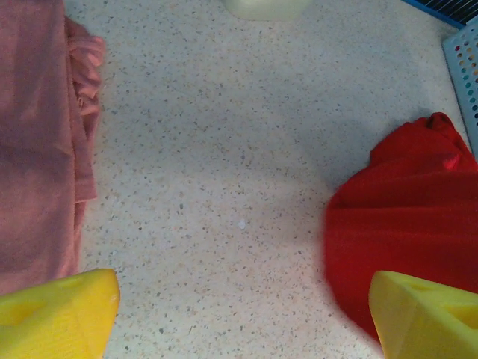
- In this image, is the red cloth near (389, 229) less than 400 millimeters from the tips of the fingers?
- yes
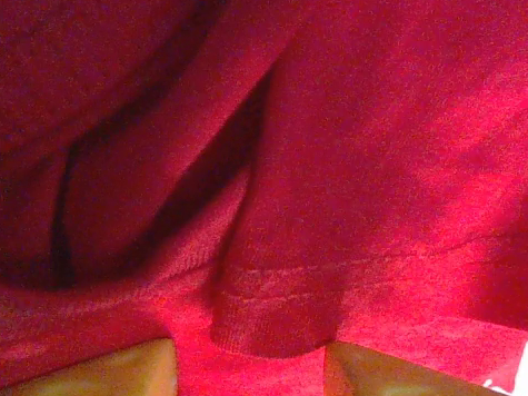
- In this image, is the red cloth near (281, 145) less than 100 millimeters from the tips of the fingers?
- yes
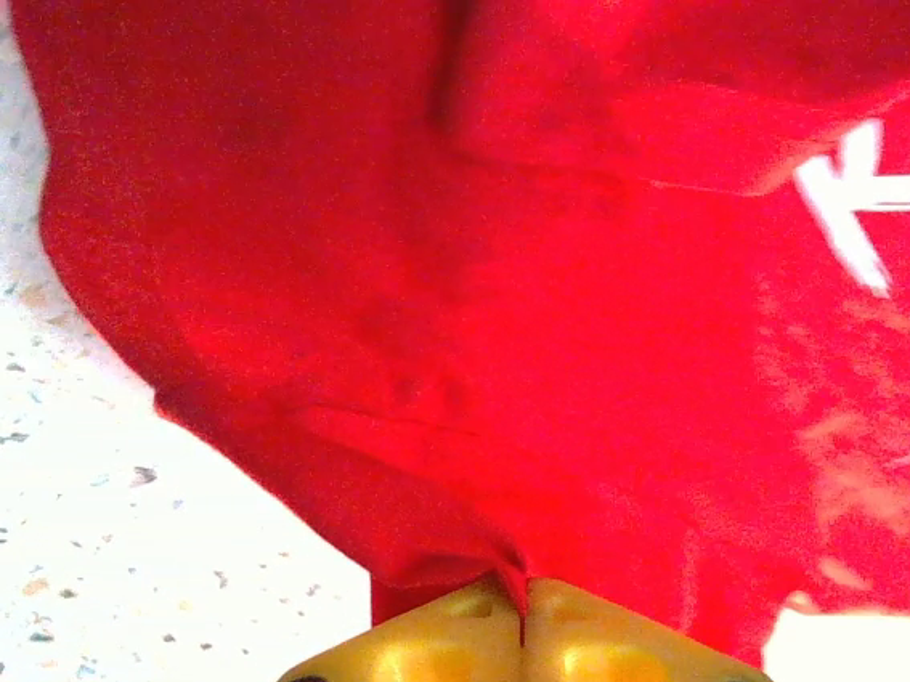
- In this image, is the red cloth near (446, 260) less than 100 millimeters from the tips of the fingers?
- yes
